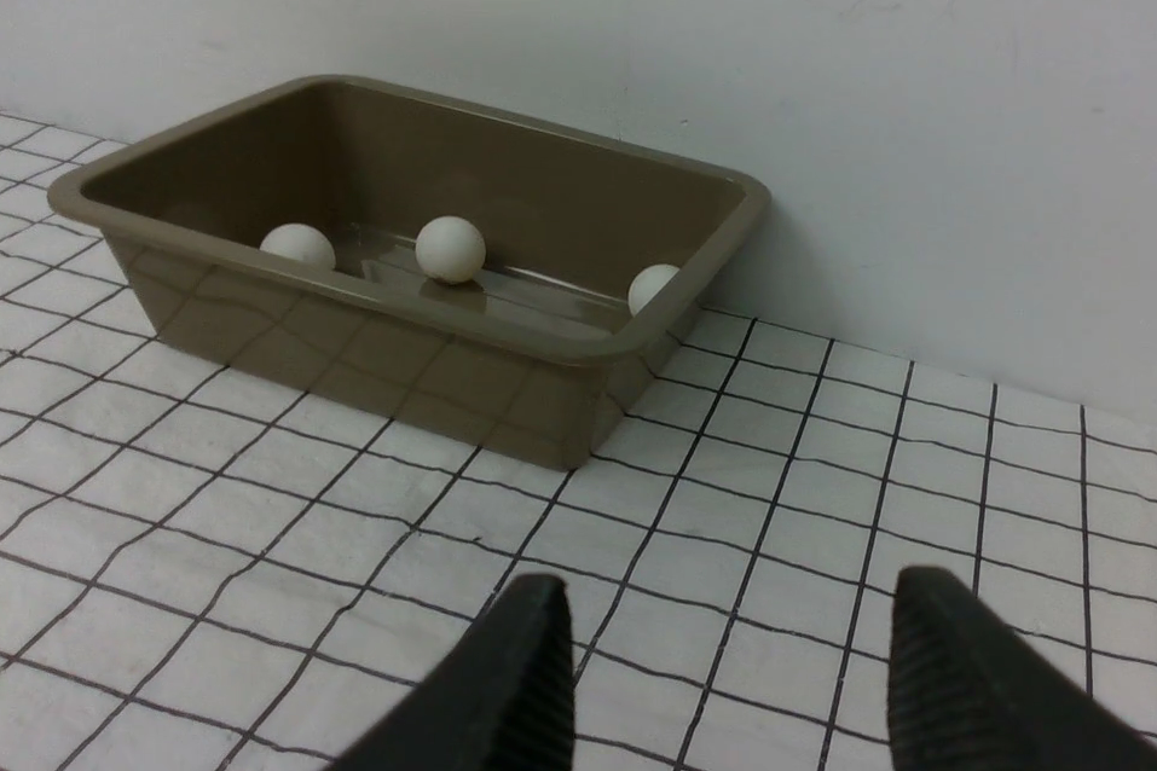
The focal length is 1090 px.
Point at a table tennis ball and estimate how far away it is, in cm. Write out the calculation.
Pixel: (447, 247)
Edges: (415, 250), (485, 250)
Size in pixels = 485 − 415 = 70 px
Real size ≈ 4.0 cm
Depth = focal length × real size ÷ size in pixels = 1090 × 4.0 ÷ 70 = 62.3 cm
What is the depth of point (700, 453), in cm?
54.8
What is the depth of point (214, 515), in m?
0.47
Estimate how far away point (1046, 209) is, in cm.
58.1
